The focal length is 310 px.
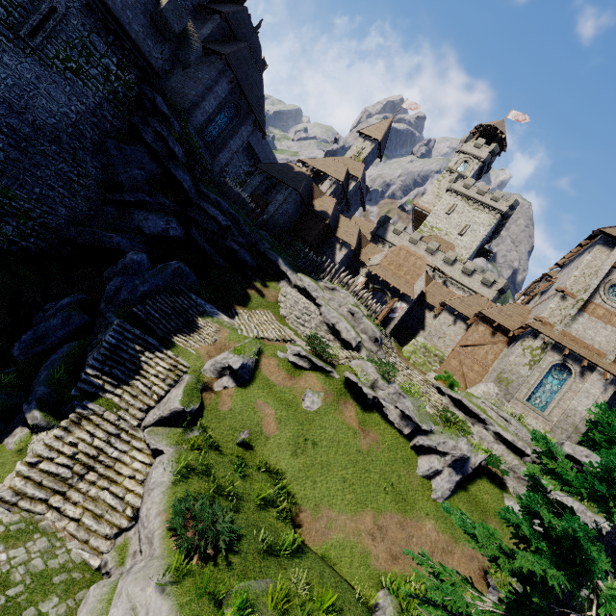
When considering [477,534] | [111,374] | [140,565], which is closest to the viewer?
[477,534]

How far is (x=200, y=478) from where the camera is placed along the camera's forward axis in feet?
34.2

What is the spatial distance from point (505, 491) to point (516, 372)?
849 cm

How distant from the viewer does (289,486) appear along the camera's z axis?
1215cm

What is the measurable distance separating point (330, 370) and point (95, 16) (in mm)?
22374

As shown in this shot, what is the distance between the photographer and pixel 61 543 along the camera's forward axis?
864 centimetres

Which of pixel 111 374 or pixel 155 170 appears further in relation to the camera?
pixel 155 170

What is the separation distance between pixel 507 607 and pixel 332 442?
976cm

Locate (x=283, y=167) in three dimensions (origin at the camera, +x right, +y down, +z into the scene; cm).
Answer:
(-271, -1546, 3400)

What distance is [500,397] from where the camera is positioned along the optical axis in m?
22.1

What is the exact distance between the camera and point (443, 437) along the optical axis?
1588 cm

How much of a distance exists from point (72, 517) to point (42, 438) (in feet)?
9.70

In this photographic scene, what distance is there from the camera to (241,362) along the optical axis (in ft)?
50.6

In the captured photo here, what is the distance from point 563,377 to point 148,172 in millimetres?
32436

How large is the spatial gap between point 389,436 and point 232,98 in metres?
26.3

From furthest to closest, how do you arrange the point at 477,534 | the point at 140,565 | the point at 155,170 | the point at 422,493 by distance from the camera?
the point at 155,170 → the point at 422,493 → the point at 140,565 → the point at 477,534

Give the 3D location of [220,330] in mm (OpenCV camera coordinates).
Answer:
(-5303, 1377, 18750)

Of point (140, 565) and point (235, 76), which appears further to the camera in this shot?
point (235, 76)

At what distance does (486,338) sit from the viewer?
1033 inches

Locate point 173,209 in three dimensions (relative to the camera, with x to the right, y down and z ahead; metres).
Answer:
(-9.83, -7.22, 22.55)

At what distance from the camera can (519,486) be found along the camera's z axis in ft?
56.5

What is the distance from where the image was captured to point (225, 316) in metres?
21.7
